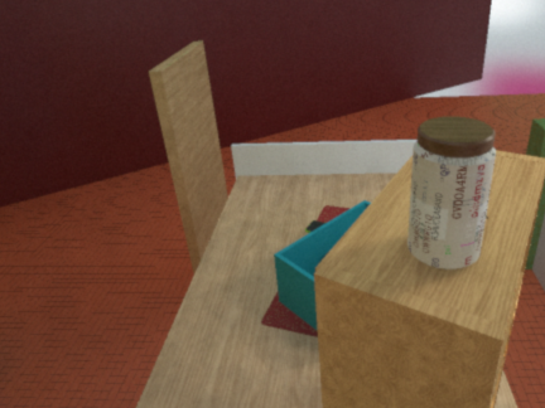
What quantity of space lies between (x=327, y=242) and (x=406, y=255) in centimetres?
86.8

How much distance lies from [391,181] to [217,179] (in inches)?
84.32

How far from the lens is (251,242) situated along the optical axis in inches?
61.14

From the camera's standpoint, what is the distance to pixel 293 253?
4.059 ft

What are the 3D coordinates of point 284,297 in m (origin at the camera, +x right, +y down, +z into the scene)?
(0.036, 0.264, 1.255)

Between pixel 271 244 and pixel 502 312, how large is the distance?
1170 mm

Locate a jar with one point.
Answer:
[449,190]

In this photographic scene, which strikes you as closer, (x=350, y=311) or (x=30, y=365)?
(x=350, y=311)

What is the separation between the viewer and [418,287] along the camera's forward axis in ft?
1.361

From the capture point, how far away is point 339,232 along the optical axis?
4.420 feet

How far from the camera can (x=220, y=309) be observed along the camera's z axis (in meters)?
1.293

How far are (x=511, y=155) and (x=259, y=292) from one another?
2.877 feet

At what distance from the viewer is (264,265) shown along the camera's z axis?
144.0cm

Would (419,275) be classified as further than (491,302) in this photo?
Yes

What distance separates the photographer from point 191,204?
87.57 inches

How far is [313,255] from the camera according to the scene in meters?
1.300

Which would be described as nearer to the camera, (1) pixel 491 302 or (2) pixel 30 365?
(1) pixel 491 302

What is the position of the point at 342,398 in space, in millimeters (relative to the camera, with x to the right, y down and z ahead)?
(82, 227, 523)
